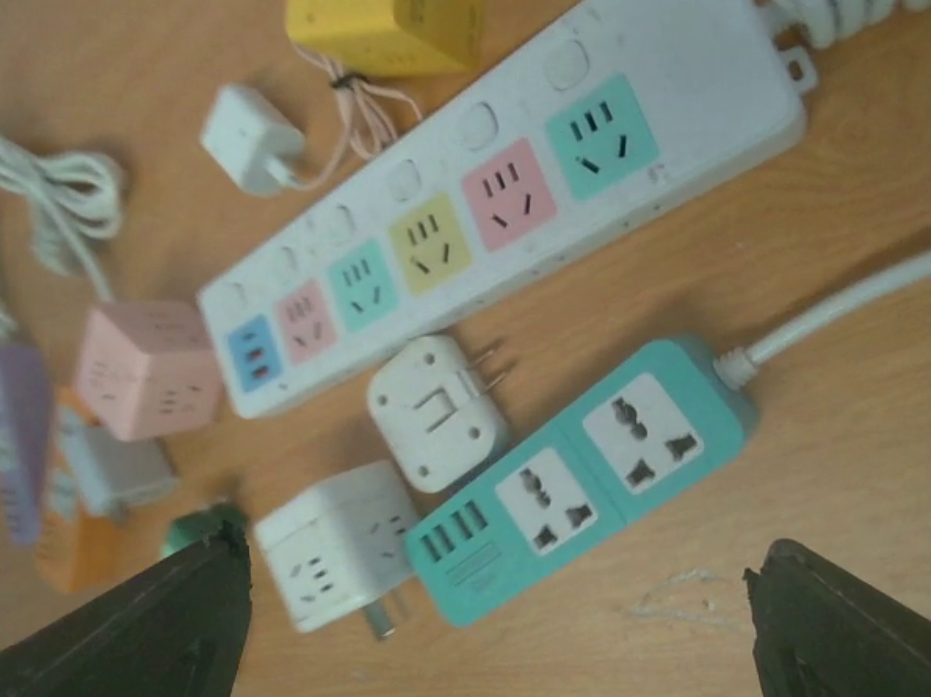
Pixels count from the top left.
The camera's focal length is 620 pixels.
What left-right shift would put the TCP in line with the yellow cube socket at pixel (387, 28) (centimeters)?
left by 4.3 centimeters

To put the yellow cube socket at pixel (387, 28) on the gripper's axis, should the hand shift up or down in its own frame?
up

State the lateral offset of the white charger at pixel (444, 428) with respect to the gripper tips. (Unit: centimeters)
left by 2.6 centimeters

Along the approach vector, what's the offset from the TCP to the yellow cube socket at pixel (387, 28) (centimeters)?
18.8 centimeters

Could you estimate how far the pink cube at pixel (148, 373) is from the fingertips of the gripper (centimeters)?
30.1 centimeters

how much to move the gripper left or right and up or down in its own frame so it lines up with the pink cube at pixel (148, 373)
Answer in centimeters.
left by 19.1 centimeters and down by 8.2 centimeters

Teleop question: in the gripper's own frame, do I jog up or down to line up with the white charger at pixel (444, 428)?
down

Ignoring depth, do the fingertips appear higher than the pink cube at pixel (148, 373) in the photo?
no

